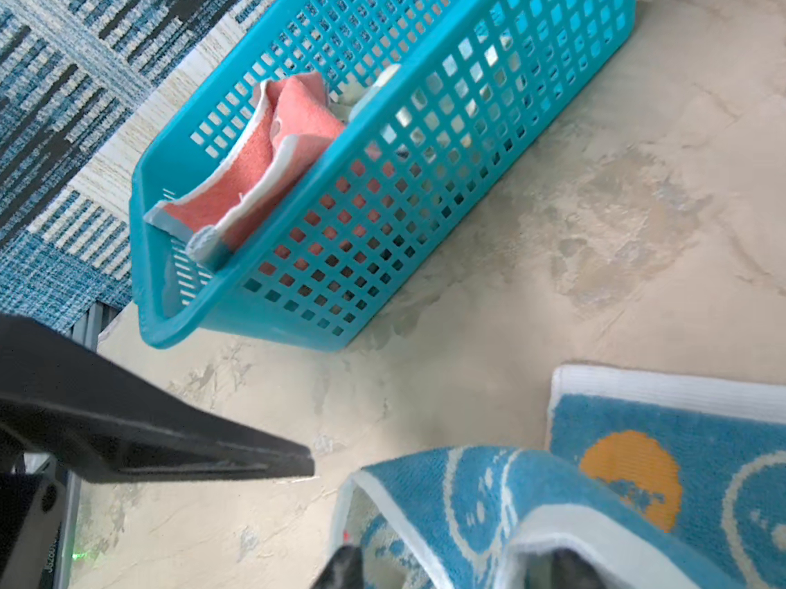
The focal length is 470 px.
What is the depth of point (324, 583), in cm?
8.0
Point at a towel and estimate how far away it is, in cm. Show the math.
Location: (282, 119)
Edges: (184, 241), (323, 82)
Span in pixels = √((323 - 184)² + (241 - 82)²) = 211 px
Physical span ≈ 15.2 cm
Depth = focal length × physical span / span in pixels = 470 × 15.2 / 211 = 33.9 cm
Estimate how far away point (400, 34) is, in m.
0.419
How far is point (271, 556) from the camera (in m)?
0.262
